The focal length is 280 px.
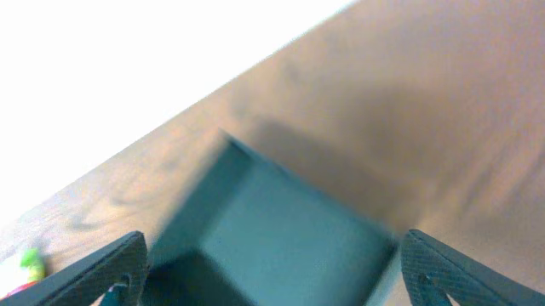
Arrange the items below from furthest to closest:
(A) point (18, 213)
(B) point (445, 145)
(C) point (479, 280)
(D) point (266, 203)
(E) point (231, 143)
(A) point (18, 213)
(E) point (231, 143)
(D) point (266, 203)
(B) point (445, 145)
(C) point (479, 280)

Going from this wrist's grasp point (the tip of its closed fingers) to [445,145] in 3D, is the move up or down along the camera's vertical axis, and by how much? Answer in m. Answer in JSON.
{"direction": "up", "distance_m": 0.040}

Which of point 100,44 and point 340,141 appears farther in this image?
point 100,44

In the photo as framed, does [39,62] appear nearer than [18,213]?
Yes

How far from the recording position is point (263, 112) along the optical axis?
38.0cm

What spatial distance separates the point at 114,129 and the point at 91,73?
111 millimetres

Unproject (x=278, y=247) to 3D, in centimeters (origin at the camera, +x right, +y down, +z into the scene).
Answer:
(0.9, 10.4, 29.8)

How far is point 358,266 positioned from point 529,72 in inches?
9.81

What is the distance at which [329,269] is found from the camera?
0.269 m

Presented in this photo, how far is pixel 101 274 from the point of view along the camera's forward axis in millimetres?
70

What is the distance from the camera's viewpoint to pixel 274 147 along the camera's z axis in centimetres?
35.1

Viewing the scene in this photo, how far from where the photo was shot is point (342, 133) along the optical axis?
0.319 meters

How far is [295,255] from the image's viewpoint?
28.7 centimetres

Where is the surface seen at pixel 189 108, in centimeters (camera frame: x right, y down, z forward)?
(-13.0, -7.0, 44.5)

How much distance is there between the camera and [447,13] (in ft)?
1.066

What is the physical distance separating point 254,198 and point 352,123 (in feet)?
0.479

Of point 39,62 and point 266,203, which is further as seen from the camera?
point 39,62

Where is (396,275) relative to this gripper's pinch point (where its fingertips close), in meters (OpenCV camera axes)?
(0.113, 0.076, 0.149)

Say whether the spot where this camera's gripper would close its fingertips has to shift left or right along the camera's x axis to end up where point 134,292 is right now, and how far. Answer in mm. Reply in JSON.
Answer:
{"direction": "left", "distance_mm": 42}

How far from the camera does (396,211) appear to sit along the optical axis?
265 mm

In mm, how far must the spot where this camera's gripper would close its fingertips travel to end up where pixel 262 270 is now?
221

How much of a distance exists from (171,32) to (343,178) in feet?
1.039

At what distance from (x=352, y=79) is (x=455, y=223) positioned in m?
0.194

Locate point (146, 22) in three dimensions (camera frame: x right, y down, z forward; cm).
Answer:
(-17.1, -17.8, 37.7)

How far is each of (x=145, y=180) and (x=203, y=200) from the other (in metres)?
0.142

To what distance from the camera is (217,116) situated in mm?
413

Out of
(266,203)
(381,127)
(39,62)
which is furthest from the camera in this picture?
(39,62)
